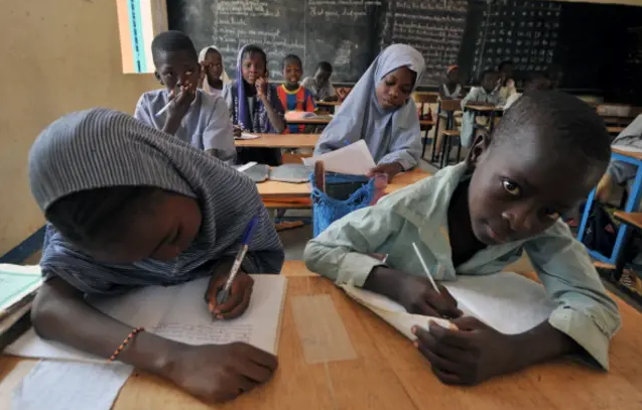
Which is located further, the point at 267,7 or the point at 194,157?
the point at 267,7

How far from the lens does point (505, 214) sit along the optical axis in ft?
2.25

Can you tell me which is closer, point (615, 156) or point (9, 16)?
point (9, 16)

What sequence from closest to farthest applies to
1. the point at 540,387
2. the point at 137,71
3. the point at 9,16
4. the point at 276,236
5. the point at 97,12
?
the point at 540,387
the point at 276,236
the point at 9,16
the point at 97,12
the point at 137,71

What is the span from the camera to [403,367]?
59cm

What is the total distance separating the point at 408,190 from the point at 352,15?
536cm

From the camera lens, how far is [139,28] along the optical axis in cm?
431

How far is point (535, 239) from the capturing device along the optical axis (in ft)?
2.64

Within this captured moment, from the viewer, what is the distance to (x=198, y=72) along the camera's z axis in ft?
6.97

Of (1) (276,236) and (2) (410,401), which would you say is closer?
(2) (410,401)

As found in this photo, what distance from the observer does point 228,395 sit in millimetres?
514

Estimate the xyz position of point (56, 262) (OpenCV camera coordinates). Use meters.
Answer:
(-0.43, 0.09, 0.67)

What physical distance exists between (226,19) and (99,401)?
220 inches

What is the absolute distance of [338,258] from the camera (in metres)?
0.81

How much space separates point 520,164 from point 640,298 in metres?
2.27

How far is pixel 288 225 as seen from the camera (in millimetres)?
3157

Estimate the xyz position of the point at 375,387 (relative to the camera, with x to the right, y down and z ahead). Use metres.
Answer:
(0.07, 0.25, 0.55)

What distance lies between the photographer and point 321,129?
4039 millimetres

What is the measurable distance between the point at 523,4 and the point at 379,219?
6369mm

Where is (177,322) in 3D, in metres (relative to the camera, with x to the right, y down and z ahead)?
(-0.23, 0.19, 0.66)

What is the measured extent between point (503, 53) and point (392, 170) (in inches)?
204

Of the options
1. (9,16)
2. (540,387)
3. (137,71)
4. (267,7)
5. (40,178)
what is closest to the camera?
(40,178)

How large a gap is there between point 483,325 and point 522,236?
179mm
